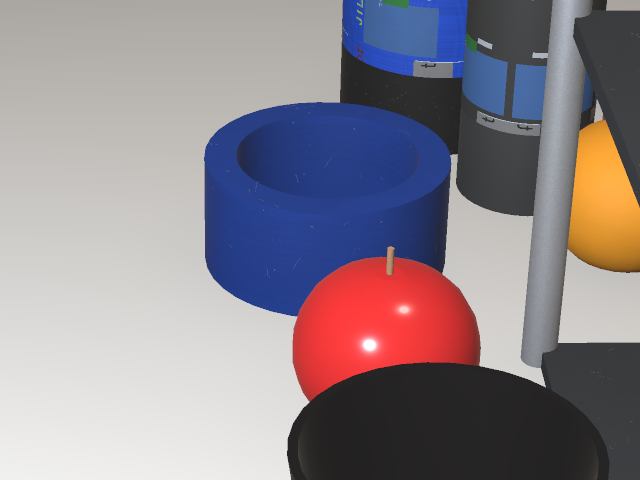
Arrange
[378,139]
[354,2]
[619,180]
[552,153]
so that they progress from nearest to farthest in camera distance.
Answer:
[552,153], [619,180], [378,139], [354,2]

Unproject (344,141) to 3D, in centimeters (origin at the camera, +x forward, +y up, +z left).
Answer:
(81.7, 4.3, -1.1)

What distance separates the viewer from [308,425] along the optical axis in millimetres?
543

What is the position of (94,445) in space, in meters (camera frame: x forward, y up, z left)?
(0.680, -0.074, 0.082)

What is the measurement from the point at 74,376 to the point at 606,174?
0.228 metres

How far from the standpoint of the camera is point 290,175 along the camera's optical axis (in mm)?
823

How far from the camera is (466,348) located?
2.174 ft

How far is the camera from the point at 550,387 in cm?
70.8

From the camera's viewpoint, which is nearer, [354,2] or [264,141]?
[264,141]

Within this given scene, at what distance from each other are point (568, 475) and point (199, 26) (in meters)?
0.518

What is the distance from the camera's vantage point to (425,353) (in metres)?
0.651

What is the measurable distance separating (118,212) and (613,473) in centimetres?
27.4

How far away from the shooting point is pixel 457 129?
0.882 metres

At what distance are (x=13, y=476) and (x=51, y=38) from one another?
1.264ft

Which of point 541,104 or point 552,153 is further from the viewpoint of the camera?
point 541,104

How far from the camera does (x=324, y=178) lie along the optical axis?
82.7 cm

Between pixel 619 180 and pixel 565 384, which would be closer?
pixel 565 384

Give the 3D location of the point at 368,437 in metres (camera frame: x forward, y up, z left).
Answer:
(0.568, -0.060, -0.015)

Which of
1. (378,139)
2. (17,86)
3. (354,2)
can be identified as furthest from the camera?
(17,86)

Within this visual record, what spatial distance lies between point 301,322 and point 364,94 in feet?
0.787

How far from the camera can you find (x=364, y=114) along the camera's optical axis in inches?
32.03

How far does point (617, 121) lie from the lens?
586 mm

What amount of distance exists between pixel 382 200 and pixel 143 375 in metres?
0.117
